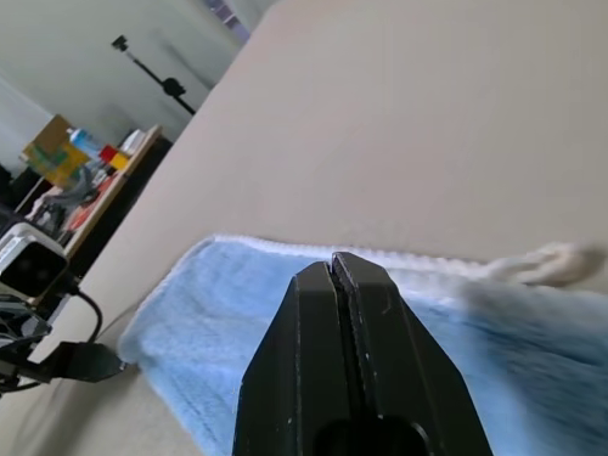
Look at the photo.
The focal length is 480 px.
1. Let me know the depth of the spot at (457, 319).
Around 11.5 cm.
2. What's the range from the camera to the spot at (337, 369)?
It's roughly 6.3 cm from the lens.
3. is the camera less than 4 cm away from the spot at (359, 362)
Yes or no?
No.
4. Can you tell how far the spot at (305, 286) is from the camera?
I'd say 7.9 cm.
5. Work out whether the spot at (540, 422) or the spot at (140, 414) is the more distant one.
The spot at (140, 414) lies farther out.
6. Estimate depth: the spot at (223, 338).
Its depth is about 25.1 cm.
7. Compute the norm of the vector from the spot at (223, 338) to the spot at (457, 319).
The distance is about 16.1 cm.
